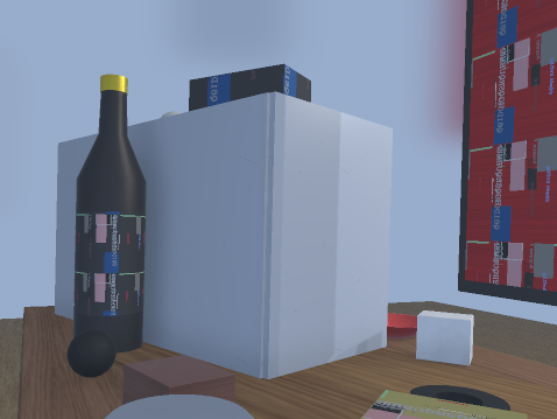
From the bottle near [111, 228] to the surface at [459, 413] it is 375 mm.
For the ball near [91, 353] versus the bottle near [111, 228], the deeper object is the bottle.
Of the surface at [67, 239] and the surface at [459, 413], the one nearer the lens is the surface at [459, 413].
